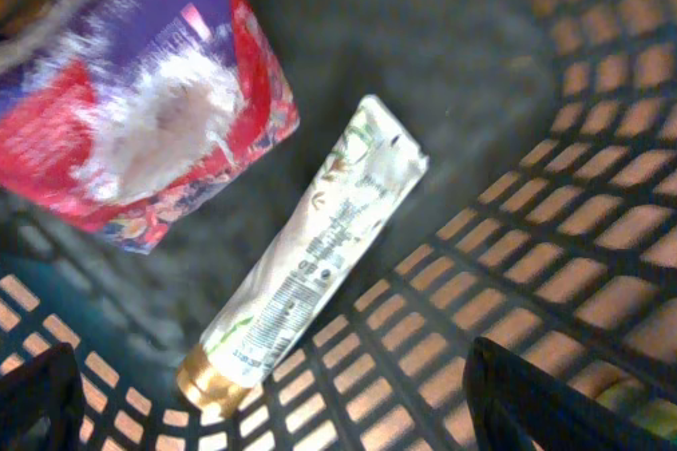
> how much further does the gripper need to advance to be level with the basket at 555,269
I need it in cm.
10.2
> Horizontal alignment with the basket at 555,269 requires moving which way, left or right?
right
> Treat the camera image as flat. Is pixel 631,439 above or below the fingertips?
below
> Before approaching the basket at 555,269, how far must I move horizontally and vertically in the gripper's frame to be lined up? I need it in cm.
right: 13.5, then down: 4.4
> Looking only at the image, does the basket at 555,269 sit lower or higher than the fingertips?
higher
